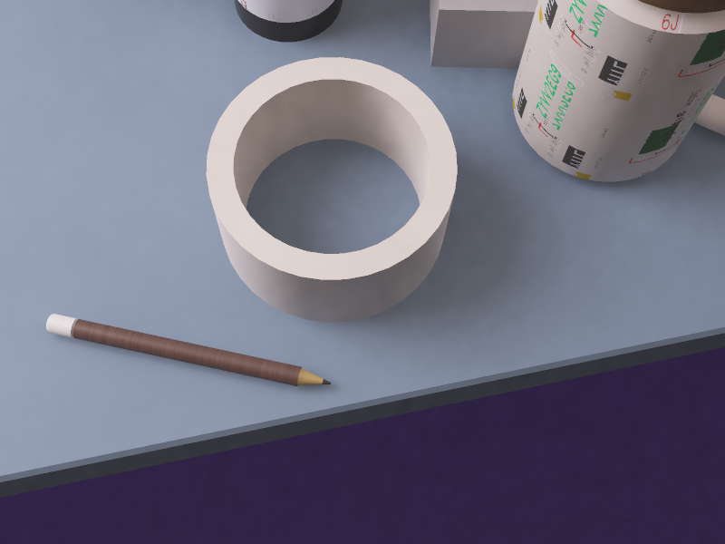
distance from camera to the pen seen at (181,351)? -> Around 387 millimeters
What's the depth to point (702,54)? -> Around 335 millimeters
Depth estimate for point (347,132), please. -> Around 427 millimeters
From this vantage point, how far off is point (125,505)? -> Around 1045 millimeters
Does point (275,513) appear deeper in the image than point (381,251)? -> Yes
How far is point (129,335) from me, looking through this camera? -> Around 389 millimeters
